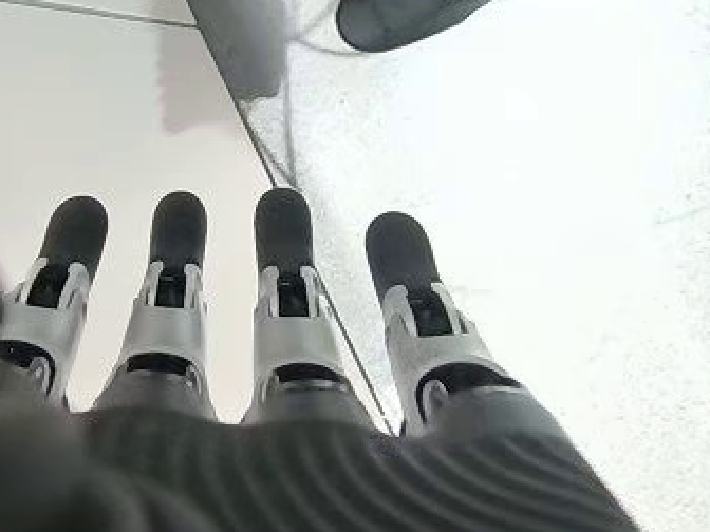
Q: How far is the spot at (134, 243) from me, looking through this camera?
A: 11.1 inches
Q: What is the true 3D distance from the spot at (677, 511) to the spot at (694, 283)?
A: 7.7 inches
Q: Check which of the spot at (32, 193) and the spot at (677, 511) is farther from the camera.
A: the spot at (677, 511)
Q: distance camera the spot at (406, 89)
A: 21.7 inches
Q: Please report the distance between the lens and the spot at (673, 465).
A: 24.6 inches
